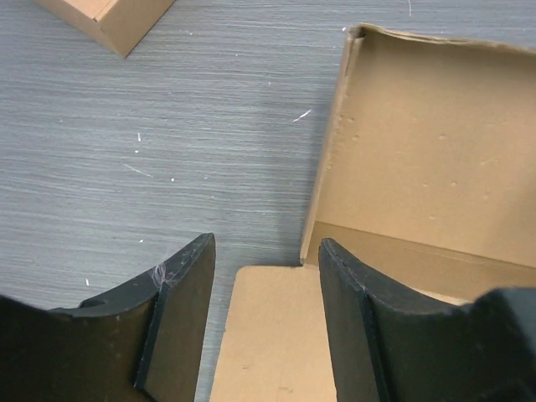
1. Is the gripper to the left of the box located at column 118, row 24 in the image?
No
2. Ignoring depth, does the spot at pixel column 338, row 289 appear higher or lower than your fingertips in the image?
Lower
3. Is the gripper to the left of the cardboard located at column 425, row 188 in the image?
Yes
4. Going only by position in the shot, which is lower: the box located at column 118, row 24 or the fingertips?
The fingertips
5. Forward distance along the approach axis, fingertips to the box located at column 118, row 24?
About 30.1 cm
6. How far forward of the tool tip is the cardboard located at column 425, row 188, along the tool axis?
About 11.8 cm
